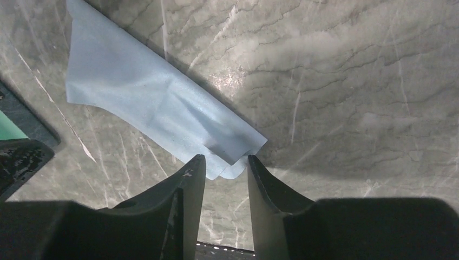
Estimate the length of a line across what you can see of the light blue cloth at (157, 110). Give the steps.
True span ~ 13.7 cm
Edge pixels: (70, 47), (241, 172)
Span in pixels = sqrt((241 - 70)**2 + (172 - 47)**2) = 212 px
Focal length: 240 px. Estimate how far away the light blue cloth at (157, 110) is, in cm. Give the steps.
Depth = focal length * true span / span in pixels = 240 * 13.7 / 212 = 15.5 cm
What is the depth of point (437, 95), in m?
0.097
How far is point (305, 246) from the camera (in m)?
0.034
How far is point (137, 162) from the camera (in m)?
0.200
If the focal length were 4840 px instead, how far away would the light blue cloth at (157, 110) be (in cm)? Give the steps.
Depth = focal length * true span / span in pixels = 4840 * 13.7 / 212 = 312.8 cm
